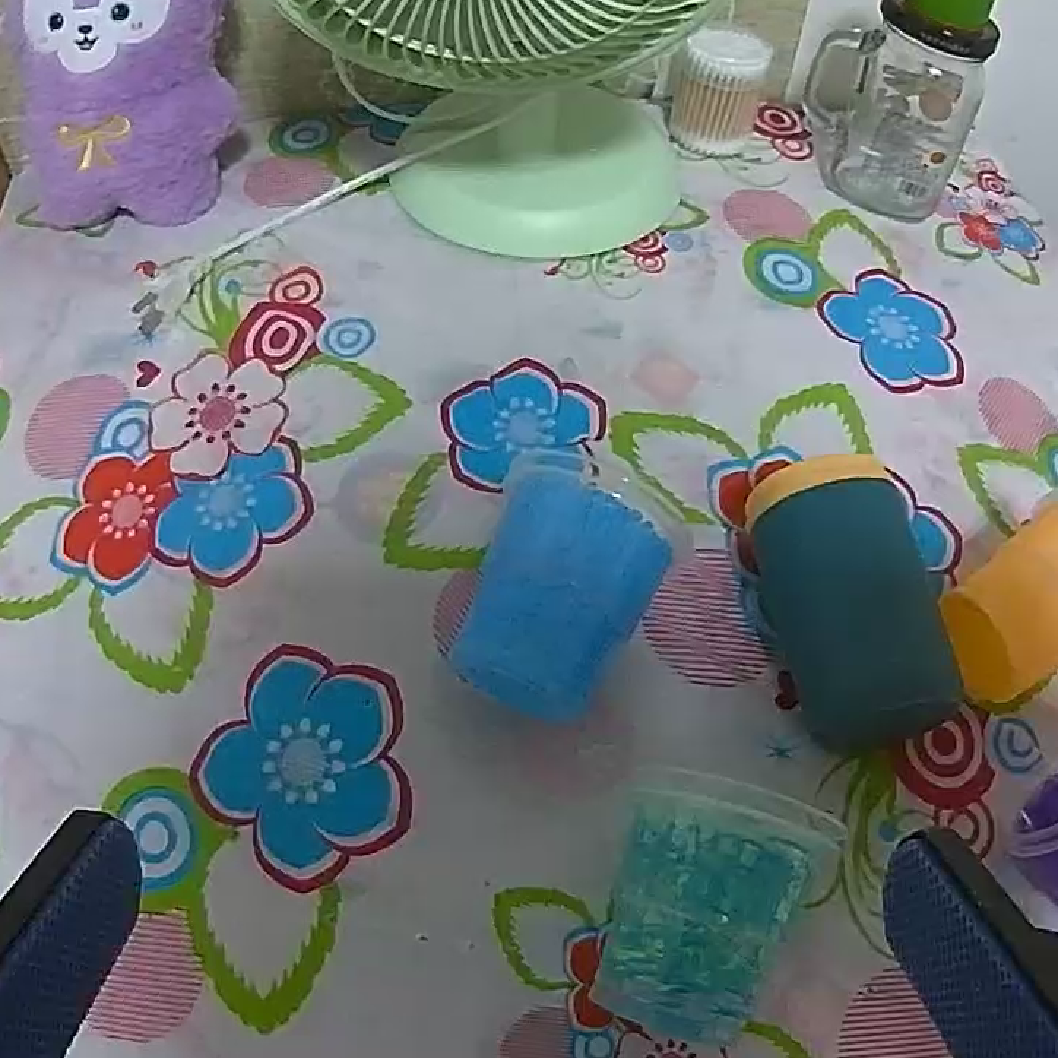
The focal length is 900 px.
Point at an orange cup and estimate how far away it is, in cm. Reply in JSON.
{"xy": [1047, 604], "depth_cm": 31.0}
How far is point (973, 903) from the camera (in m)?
0.089
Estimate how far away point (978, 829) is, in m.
0.320
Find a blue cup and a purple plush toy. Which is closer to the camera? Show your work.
Blue cup: pixel (553, 589), depth ≈ 31.3 cm
Purple plush toy: pixel (119, 56), depth ≈ 39.7 cm
Depths: 31.3 < 39.7
Answer: blue cup
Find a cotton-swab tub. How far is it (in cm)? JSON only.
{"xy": [725, 92], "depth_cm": 48.6}
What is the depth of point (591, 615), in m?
0.313
